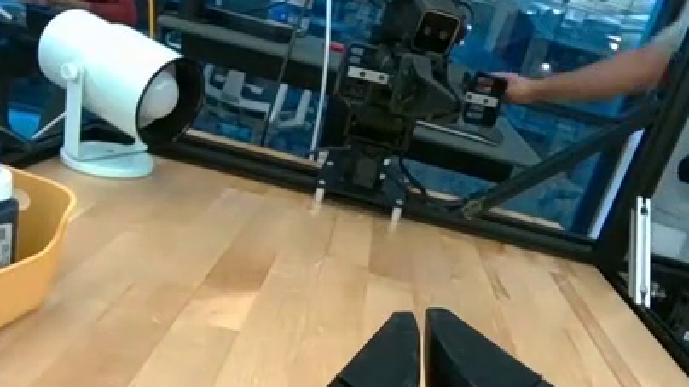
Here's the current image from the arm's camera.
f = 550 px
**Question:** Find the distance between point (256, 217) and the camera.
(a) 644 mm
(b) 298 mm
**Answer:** (a)

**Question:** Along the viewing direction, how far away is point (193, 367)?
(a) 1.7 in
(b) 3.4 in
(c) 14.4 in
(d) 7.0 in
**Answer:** (c)

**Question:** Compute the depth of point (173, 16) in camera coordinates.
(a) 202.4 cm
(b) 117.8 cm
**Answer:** (b)

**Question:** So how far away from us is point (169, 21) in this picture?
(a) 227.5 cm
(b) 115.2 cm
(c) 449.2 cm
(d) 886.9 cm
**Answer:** (b)

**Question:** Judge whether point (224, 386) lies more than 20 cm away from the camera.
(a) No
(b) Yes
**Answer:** (b)

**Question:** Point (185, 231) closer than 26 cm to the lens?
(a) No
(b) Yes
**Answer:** (a)

